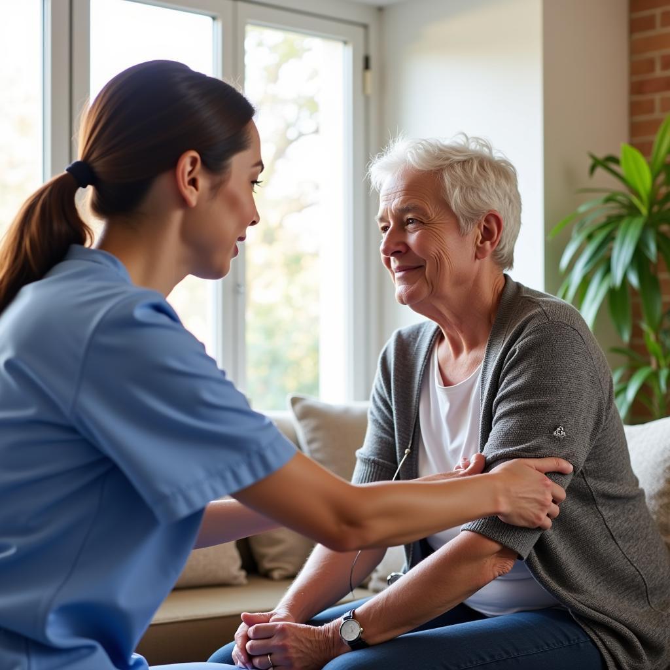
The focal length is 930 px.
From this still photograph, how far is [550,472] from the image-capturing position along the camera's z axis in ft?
5.14

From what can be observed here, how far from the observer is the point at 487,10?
12.0 ft

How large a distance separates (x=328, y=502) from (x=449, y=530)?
73 cm

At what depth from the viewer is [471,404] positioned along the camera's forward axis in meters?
1.80

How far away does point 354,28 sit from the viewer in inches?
159

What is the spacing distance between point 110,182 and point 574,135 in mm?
2754

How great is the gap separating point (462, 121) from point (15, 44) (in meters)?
1.71

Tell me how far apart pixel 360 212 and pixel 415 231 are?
225 centimetres

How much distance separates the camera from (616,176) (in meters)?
3.50

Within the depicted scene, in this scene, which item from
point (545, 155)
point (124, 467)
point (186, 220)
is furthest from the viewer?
point (545, 155)

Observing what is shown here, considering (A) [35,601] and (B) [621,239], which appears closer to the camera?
(A) [35,601]

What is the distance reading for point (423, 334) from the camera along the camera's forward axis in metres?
2.05

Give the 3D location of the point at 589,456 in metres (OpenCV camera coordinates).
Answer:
(0.47, 0.22, 1.71)

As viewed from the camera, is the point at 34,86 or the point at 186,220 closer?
the point at 186,220

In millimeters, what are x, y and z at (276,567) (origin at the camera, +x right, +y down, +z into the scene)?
(-182, 725, 2910)

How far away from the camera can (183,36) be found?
3582mm

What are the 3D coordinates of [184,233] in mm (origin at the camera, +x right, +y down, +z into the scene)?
(-204, -138, 1270)

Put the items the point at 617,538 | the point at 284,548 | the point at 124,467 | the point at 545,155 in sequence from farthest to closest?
1. the point at 545,155
2. the point at 284,548
3. the point at 617,538
4. the point at 124,467

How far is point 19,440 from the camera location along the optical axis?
1.05 m

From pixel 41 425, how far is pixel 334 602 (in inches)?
40.3

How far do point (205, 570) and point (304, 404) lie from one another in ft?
2.15

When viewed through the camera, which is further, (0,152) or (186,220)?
(0,152)

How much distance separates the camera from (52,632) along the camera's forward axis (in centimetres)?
102
